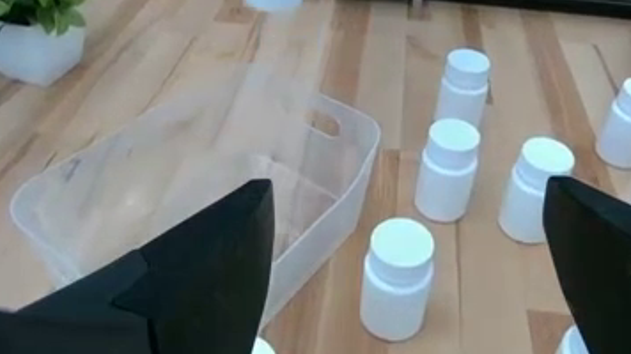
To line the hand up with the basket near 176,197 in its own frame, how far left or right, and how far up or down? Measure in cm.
left by 15 centimeters; down by 16 centimeters
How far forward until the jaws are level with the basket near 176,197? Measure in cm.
28 centimeters
